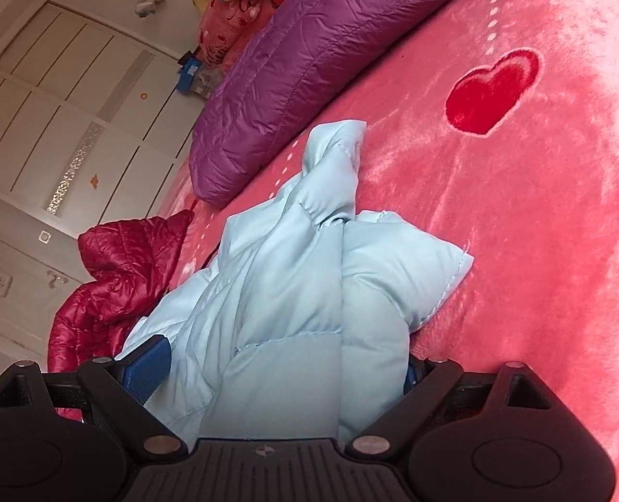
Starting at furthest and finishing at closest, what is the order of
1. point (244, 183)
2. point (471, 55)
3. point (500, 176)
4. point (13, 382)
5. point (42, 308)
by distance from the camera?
point (42, 308), point (244, 183), point (471, 55), point (500, 176), point (13, 382)

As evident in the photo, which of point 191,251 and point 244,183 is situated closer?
point 244,183

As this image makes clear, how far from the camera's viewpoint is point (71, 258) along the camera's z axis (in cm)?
236.8

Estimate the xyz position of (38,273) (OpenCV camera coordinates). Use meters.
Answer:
(-2.115, 0.177, 2.210)

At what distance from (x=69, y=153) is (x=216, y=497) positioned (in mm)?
2753

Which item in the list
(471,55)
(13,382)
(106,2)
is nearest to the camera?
(13,382)

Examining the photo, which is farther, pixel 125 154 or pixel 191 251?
pixel 125 154

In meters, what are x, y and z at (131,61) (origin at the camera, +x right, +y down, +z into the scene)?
(-1.375, -1.527, 2.288)

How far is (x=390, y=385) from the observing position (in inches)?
3.77

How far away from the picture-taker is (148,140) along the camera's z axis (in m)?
2.381

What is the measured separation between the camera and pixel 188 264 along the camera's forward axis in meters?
0.508

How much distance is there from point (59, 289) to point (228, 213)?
2639mm

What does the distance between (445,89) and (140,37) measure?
299.6 cm

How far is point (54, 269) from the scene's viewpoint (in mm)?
2287

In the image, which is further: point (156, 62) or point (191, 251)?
point (156, 62)

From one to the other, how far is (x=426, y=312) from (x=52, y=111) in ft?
9.475

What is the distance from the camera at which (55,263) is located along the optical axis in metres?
2.291

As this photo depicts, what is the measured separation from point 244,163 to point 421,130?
0.264m

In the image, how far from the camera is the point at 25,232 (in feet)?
7.043

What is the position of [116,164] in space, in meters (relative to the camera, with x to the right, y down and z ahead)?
(-1.379, -0.635, 2.261)

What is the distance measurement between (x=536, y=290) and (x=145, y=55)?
10.097 feet

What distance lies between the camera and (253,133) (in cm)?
39.3

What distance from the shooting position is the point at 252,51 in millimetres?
449
